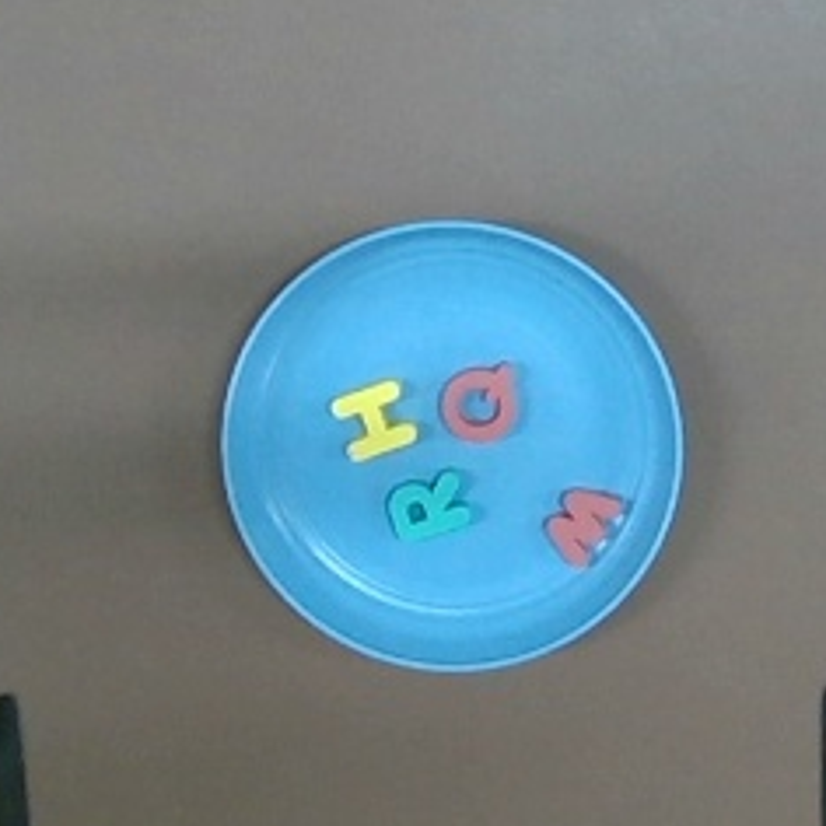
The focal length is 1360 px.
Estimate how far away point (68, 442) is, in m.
0.606
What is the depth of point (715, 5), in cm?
58.1
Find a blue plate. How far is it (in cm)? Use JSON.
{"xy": [449, 435], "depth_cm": 59.7}
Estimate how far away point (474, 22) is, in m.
0.584
